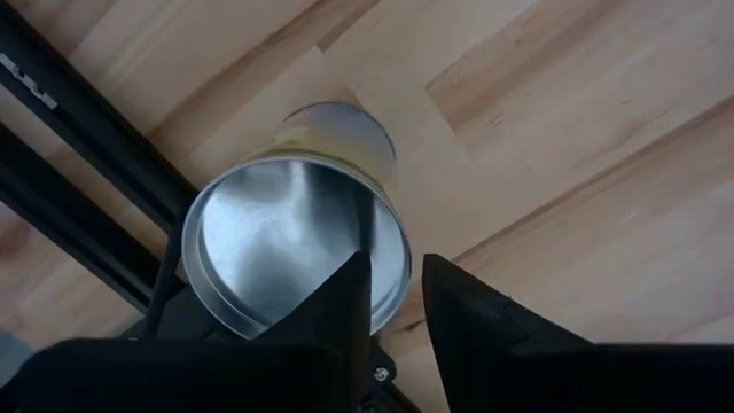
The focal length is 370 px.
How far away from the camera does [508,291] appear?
0.759ft

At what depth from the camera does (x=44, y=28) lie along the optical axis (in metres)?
0.173

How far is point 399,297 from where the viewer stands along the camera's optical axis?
11.9 cm

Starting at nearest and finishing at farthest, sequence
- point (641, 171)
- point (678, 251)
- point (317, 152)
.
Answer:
point (317, 152) < point (641, 171) < point (678, 251)

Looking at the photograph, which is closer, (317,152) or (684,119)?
(317,152)

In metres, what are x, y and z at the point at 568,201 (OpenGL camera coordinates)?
(0.110, 0.005, -0.204)

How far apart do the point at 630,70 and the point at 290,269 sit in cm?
18.0

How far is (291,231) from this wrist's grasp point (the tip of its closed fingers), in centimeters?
3.9

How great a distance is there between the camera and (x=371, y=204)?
0.117 metres

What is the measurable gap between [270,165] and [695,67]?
200mm

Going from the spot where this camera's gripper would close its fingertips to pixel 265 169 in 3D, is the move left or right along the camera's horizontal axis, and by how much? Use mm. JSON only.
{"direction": "left", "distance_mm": 41}

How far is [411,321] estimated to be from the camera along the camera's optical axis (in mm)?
243

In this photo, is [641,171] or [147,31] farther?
[641,171]

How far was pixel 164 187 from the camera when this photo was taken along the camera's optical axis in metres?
0.193

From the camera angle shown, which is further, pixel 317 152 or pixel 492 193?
pixel 492 193

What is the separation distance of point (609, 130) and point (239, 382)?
0.210m

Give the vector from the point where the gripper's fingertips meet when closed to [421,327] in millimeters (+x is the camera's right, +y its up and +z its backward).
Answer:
(24, -59, -136)

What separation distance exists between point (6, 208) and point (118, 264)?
73 mm

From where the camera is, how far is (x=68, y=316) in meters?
0.250

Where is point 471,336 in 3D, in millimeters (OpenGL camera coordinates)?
(19, -24, -70)

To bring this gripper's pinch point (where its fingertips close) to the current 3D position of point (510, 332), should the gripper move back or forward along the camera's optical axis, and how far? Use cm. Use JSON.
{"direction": "back", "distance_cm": 4.7}

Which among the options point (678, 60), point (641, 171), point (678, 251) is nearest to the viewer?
point (678, 60)

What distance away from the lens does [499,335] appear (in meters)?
0.062

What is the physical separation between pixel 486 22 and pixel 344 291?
148 mm

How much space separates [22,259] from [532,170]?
1.017 feet

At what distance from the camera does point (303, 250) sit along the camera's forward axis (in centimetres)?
12.3

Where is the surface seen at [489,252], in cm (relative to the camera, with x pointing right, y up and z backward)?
(7.1, -2.5, -21.9)
